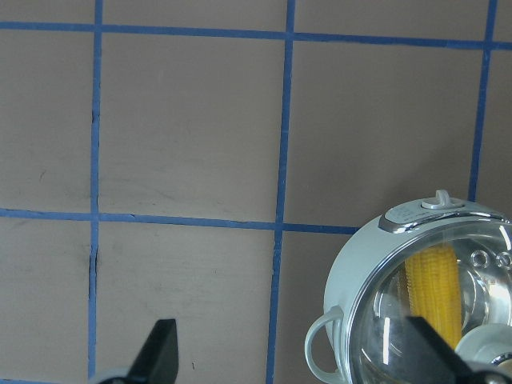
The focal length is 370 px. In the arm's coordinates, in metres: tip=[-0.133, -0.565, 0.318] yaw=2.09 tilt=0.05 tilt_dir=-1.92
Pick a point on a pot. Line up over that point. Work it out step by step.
Pot: pixel (360, 265)
Spot straight below the gripper: (276, 222)
Gap right in the picture ≈ 0.083 m
Gap up in the picture ≈ -0.029 m
Picture right, in the arm's axes = (cos(yaw), sin(yaw)) = (cos(2.09), sin(2.09)) = (-0.496, 0.868)
Picture up, in the arm's axes = (-sin(yaw), cos(yaw)) = (-0.868, -0.496)
Move = gap right × picture right + gap up × picture up = 0.083 × (-0.496, 0.868) + (-0.029) × (-0.868, -0.496) = (-0.016, 0.086) m
Goal = tip + move = (-0.133, -0.565) + (-0.016, 0.086) = (-0.149, -0.479) m
Length of the move = √((-0.016)² + 0.086²) = 0.087 m
Lined up before moving (within 0.02 m)? 0.087 ≥ 0.02, so no
